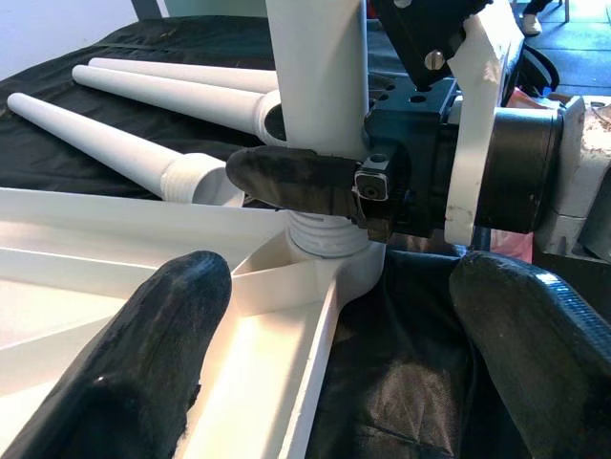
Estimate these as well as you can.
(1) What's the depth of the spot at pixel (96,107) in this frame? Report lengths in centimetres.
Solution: 41.0
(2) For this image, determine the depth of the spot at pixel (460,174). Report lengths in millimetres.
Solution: 122
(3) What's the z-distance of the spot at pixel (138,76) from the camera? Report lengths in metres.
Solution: 0.397
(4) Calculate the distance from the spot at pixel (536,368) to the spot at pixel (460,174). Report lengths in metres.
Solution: 0.068
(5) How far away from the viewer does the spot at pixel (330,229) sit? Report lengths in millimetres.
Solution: 168
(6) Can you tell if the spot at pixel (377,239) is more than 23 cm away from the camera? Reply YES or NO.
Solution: NO
